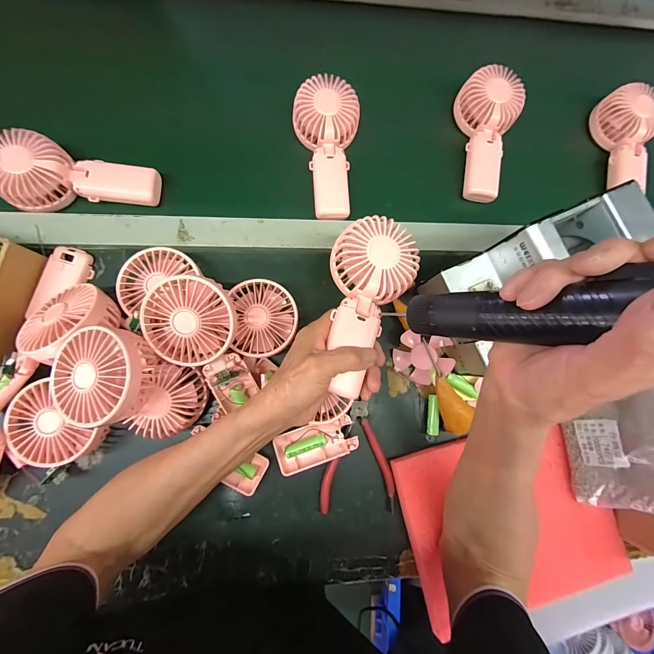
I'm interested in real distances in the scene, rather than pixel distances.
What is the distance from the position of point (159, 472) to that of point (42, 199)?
0.35 m

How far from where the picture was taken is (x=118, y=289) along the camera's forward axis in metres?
0.34

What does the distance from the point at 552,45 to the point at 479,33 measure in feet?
0.39

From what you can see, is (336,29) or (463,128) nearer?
(463,128)

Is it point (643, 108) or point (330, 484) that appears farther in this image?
point (643, 108)

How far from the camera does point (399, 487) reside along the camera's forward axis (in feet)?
1.20

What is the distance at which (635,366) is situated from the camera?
13.9 cm

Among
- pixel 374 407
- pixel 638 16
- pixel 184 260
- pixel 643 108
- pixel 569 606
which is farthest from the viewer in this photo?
pixel 569 606

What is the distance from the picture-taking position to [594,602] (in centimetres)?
57.4

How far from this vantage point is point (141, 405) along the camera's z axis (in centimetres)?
30.2

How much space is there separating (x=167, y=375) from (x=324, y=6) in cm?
58.4

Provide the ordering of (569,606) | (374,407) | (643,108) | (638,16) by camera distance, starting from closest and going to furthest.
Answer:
(374,407) → (643,108) → (638,16) → (569,606)

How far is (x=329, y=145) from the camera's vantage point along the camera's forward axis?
41.0 cm

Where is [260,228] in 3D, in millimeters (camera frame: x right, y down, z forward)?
(-86, -128, 400)

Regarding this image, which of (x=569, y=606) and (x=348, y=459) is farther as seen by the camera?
(x=569, y=606)

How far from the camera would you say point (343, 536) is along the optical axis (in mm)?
367

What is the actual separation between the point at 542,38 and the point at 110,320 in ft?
2.42

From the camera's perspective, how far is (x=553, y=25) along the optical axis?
483 mm

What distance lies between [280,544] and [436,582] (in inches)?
7.05

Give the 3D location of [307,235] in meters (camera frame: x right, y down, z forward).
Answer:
(-0.025, -0.119, 0.402)

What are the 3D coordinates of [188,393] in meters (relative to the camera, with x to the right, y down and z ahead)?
(-0.149, 0.071, 0.333)

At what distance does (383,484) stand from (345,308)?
0.735 feet

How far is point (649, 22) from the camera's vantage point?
0.51 m
